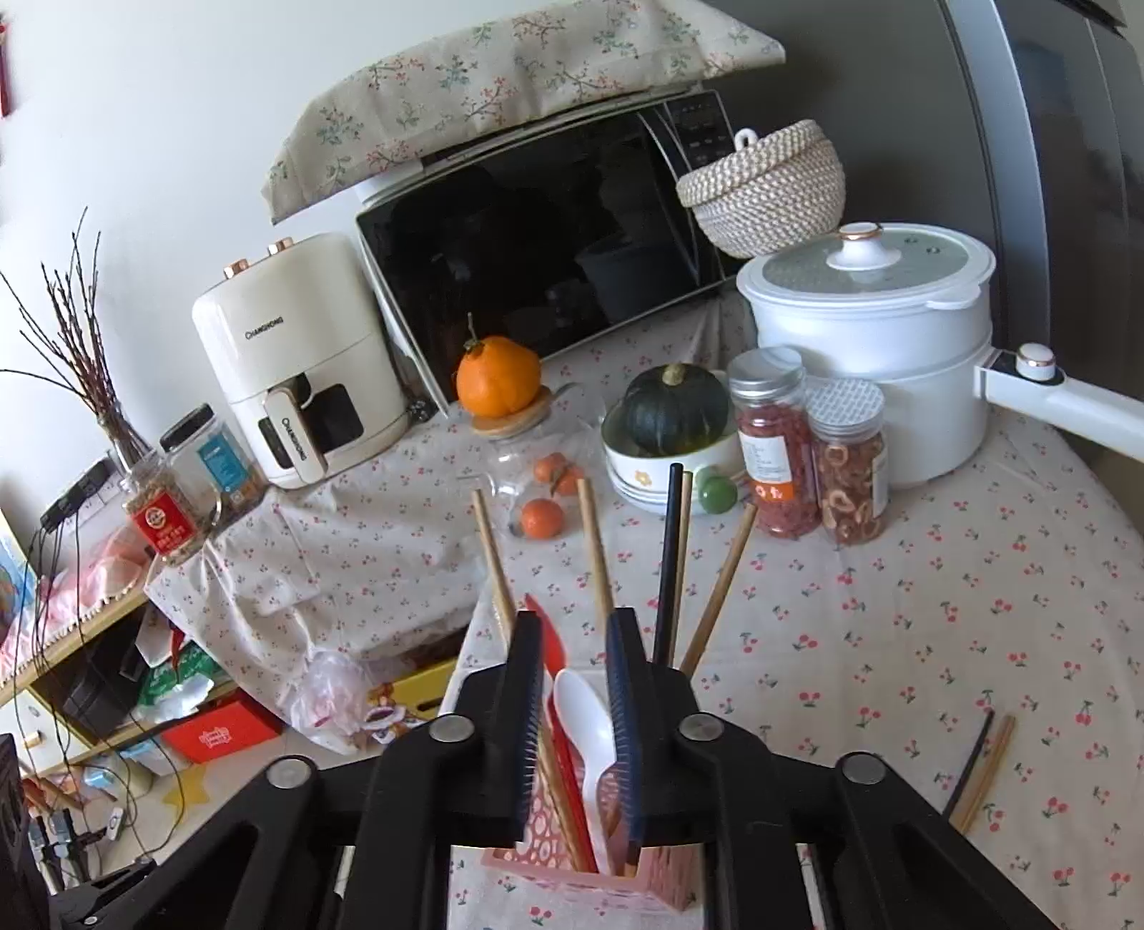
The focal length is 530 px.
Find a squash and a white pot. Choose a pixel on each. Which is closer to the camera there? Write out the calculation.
Squash: pixel (498, 373), depth ≈ 46.4 cm
White pot: pixel (887, 305), depth ≈ 30.4 cm
Comparison: 30.4 < 46.4
Closer: white pot
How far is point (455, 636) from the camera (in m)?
0.752
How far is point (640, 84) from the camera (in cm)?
46.3
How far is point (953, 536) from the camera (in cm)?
34.2
